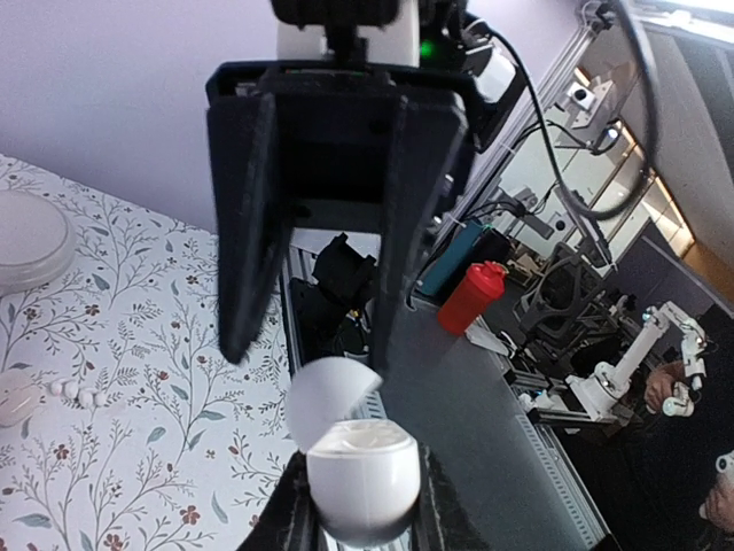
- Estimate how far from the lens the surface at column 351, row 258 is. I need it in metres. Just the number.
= 0.506
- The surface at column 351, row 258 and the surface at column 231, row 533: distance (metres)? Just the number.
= 0.350
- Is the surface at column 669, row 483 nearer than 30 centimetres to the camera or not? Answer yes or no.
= no
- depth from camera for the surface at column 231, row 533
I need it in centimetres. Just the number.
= 27.2
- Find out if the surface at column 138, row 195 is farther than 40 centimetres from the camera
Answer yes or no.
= yes
